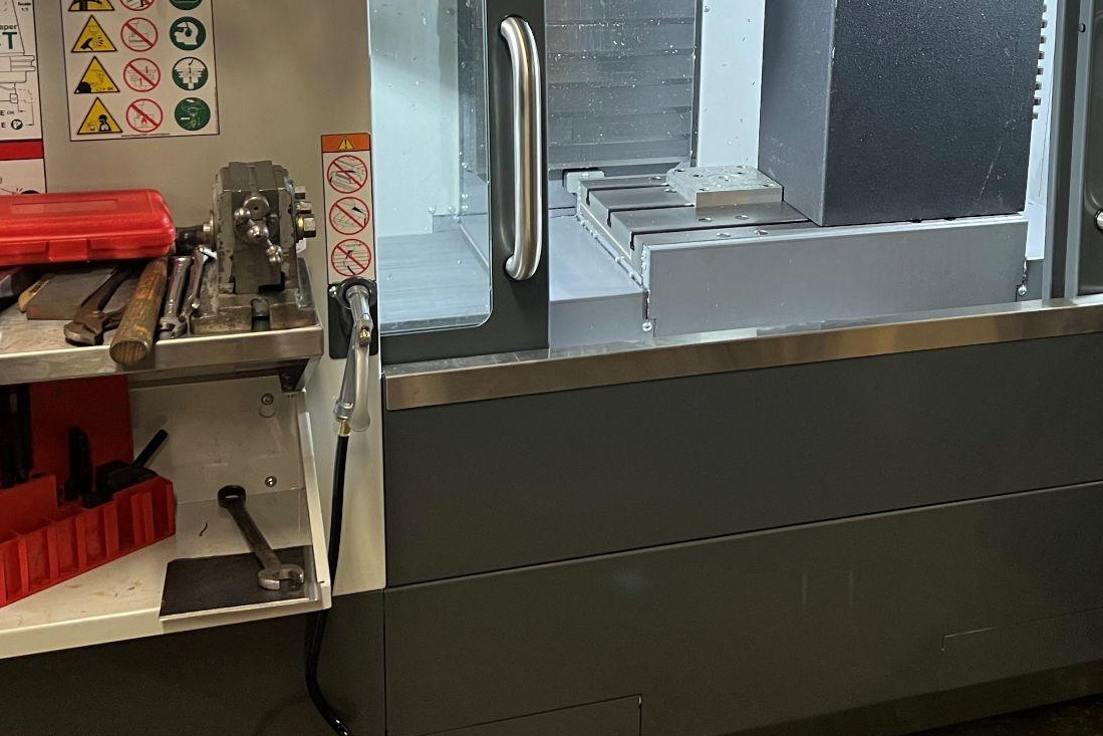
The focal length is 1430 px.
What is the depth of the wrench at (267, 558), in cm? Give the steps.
Edge pixels: (218, 490), (296, 595)
Physical size across the line of sight ≈ 14.0 cm
Size in the image = √((296 − 218)² + (595 − 490)²) = 131 px
Distance from the camera = focal length × physical size ÷ size in the image = 1430 × 14.0 ÷ 131 = 152.8 cm
